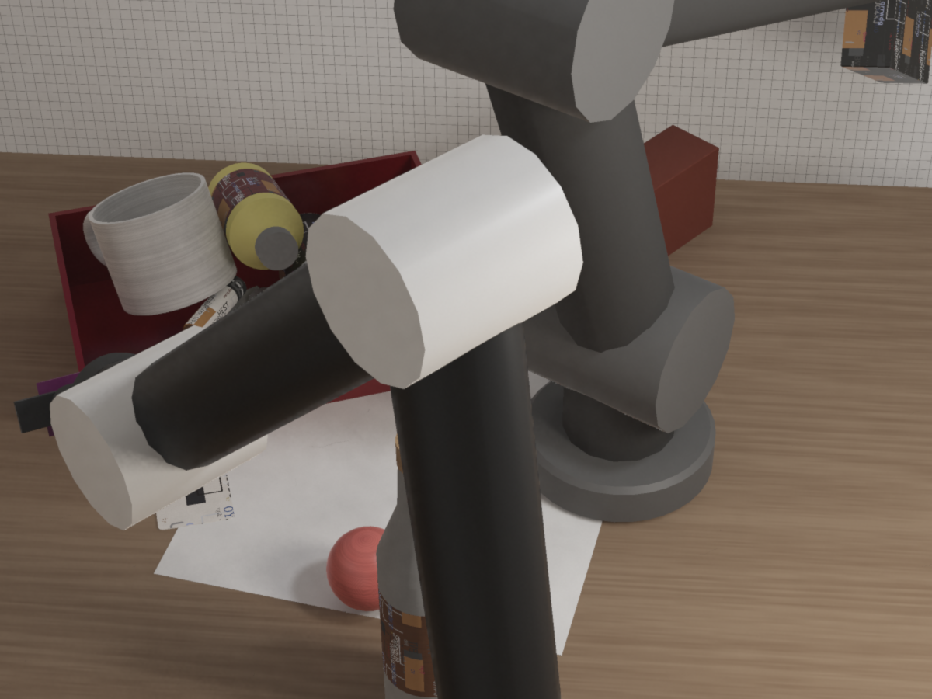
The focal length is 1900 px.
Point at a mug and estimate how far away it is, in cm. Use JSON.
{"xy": [161, 244], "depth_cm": 139.6}
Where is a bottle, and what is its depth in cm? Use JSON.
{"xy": [256, 217], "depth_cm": 141.5}
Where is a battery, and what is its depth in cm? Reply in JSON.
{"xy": [217, 304], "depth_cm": 142.5}
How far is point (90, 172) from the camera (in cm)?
167.5
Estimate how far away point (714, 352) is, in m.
1.31
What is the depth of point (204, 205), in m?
1.42
